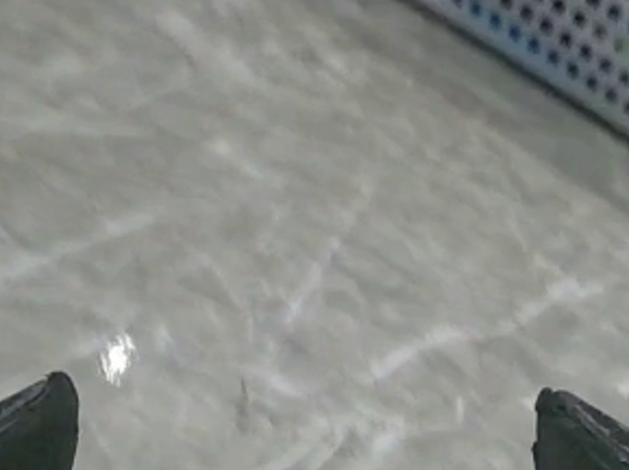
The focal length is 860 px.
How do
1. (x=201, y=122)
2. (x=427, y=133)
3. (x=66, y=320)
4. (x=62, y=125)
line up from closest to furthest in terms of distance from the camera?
(x=66, y=320)
(x=62, y=125)
(x=201, y=122)
(x=427, y=133)

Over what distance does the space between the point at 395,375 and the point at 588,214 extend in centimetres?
13.3

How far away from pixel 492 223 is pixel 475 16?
10.7cm

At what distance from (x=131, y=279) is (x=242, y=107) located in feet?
0.313

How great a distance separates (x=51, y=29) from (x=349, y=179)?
130 mm

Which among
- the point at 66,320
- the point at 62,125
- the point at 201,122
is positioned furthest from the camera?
the point at 201,122

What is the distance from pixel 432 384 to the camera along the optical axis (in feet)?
0.963

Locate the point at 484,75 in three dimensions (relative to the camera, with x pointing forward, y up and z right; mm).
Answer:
(404, 74, 80)

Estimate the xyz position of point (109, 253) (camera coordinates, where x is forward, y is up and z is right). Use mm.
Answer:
(288, -6, -68)

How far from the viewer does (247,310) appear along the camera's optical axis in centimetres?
29.0

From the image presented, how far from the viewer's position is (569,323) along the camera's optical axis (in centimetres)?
32.9

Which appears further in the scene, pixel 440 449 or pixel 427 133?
pixel 427 133

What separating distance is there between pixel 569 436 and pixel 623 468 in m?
0.024

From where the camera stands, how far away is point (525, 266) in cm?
33.9

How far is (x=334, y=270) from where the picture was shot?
0.311 m

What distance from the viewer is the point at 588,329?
1.081 ft

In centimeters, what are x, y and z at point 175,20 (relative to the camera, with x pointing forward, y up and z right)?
(36.5, 8.9, -5.8)

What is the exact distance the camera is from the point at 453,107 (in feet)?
1.260

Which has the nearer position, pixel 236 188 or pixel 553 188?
pixel 236 188

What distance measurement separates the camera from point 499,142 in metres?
0.379

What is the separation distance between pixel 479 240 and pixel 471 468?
100mm

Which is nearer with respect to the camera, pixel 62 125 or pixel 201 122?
pixel 62 125

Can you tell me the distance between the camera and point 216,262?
0.298 meters
